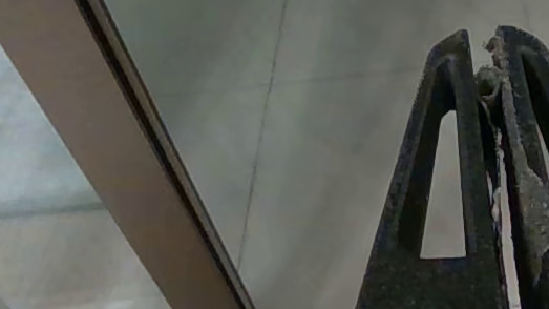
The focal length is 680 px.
| depth to the spot at pixel (83,215) (centimeters) | 82 |
| shallower of the spot at pixel (125,87) and the spot at pixel (314,40) | spot at pixel (125,87) |
| depth difference (the spot at pixel (317,3) farther than the spot at pixel (220,262)) (centimeters) | 70 |
| the spot at pixel (227,21) distance from viewpoint (centimeters) | 157 |
| measured depth of the spot at pixel (270,117) (centimeters) | 135 |
| Euclidean distance the spot at pixel (83,215) to the spot at pixel (125,87) (centimeters) | 25 |
